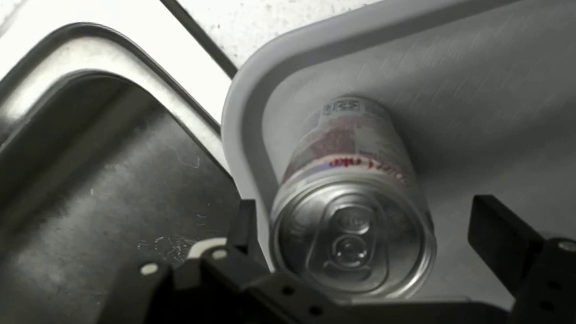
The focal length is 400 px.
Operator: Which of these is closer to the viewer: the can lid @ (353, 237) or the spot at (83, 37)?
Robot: The can lid @ (353, 237)
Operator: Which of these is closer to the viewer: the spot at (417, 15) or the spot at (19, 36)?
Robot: The spot at (417, 15)
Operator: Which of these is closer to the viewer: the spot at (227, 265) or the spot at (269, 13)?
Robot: The spot at (227, 265)
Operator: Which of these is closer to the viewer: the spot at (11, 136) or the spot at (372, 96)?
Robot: The spot at (372, 96)
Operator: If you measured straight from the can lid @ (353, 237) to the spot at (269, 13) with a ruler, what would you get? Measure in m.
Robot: Roughly 0.137 m
